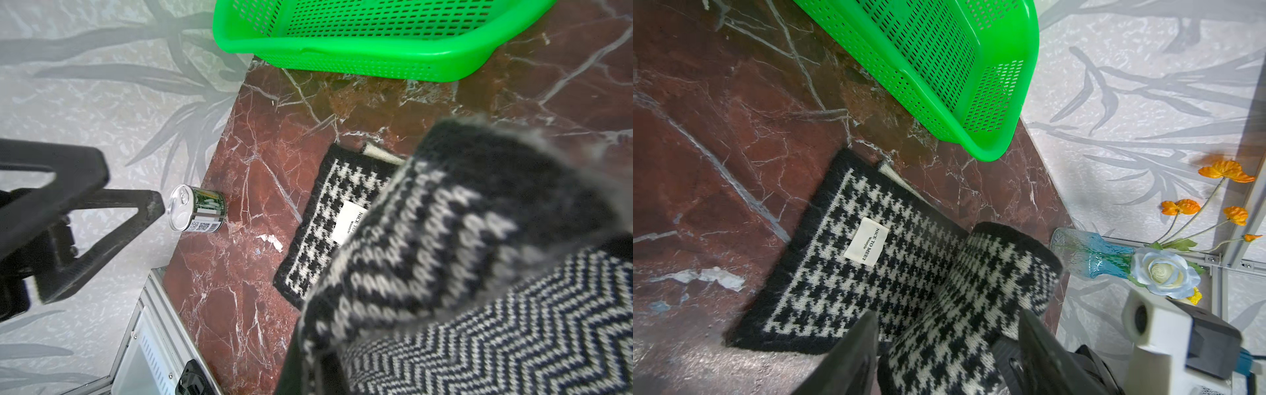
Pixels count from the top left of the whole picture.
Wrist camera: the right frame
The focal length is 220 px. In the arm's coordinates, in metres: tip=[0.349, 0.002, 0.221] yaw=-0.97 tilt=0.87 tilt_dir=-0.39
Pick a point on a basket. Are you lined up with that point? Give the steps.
Basket: at (1028, 68)
Where the gripper would land if lowered straight down: (948, 322)
Error right in the image ≈ 0.274 m
Error up in the image ≈ 0.228 m
Image right, in the arm's axes = (cos(yaw), sin(yaw)) = (cos(-0.97), sin(-0.97)) = (0.565, -0.825)
Image up, in the arm's axes = (-sin(yaw), cos(yaw)) = (0.825, 0.565)
Move = error right × image right + error up × image up = 0.274 × (0.565, -0.825) + 0.228 × (0.825, 0.565) = (0.343, -0.097) m
Goal = tip + move = (0.349, 0.002) + (0.343, -0.097) = (0.692, -0.095) m
Distance to move = √(0.343² + (-0.097)²) = 0.356 m
Lined up (within 0.02 m)? 0.356 ≥ 0.02, so no
